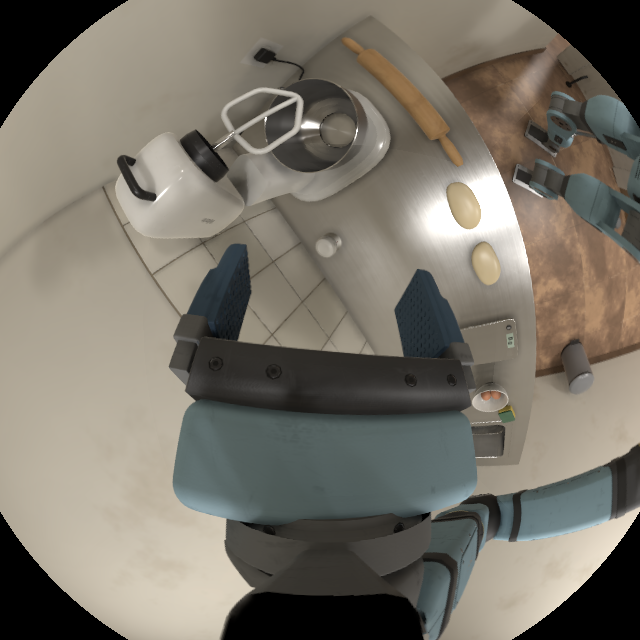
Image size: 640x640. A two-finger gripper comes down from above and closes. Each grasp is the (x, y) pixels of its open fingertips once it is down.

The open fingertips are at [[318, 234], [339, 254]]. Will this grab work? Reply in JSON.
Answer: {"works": true}

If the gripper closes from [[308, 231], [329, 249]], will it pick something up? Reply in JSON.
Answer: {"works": false, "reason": "finger_hits_object"}

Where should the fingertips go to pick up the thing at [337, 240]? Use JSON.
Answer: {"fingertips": [[320, 233], [338, 254]]}

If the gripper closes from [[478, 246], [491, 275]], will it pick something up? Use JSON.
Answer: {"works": false, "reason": "too_narrow"}

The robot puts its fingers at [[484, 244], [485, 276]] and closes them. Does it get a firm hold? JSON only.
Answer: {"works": false, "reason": "too_narrow"}

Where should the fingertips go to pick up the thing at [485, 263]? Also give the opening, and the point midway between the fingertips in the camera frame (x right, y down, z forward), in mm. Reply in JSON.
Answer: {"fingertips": [[472, 270], [500, 254]], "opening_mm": 90, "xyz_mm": [425, -147, 453]}

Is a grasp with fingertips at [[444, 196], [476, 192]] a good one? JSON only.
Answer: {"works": true}

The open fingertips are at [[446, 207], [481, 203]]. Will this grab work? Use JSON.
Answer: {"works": true}

